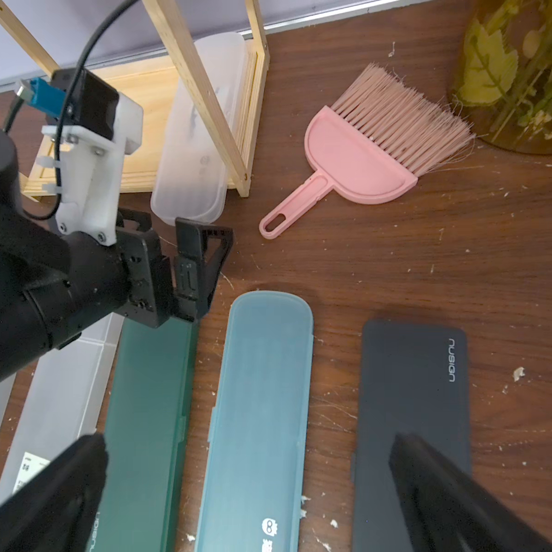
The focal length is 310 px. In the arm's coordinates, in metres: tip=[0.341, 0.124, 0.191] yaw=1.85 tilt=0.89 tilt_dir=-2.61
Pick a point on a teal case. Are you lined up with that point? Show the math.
Teal case: at (251, 504)
Where the gripper would land if lowered vertically: (296, 431)
Offset right in the picture ≈ -0.037 m
Offset up in the picture ≈ -0.048 m
Picture right, in the arm's axes = (cos(yaw), sin(yaw)) = (cos(1.85), sin(1.85)) = (-0.276, 0.961)
Picture up, in the arm's axes = (-sin(yaw), cos(yaw)) = (-0.961, -0.276)
Move = offset right · picture right + offset up · picture up = -0.037 · (-0.276, 0.961) + (-0.048) · (-0.961, -0.276) = (0.056, -0.022) m
New position = tip + move = (0.341, 0.124) + (0.056, -0.022) = (0.397, 0.102) m
Length of the move = √(0.056² + (-0.022)²) = 0.060 m
Lined up (within 0.02 m)? 0.060 ≥ 0.02, so no
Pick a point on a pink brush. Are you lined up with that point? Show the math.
Pink brush: at (383, 136)
Where the gripper would land if lowered vertically: (296, 431)
Offset right in the picture ≈ 0.102 m
Offset up in the picture ≈ 0.247 m
Picture right, in the arm's axes = (cos(yaw), sin(yaw)) = (cos(1.85), sin(1.85)) = (-0.276, 0.961)
Picture up, in the arm's axes = (-sin(yaw), cos(yaw)) = (-0.961, -0.276)
Move = offset right · picture right + offset up · picture up = 0.102 · (-0.276, 0.961) + 0.247 · (-0.961, -0.276) = (-0.266, 0.030) m
New position = tip + move = (0.341, 0.124) + (-0.266, 0.030) = (0.075, 0.154) m
Length of the move = √((-0.266)² + 0.030²) = 0.268 m
Lined up (within 0.02 m)? 0.268 ≥ 0.02, so no
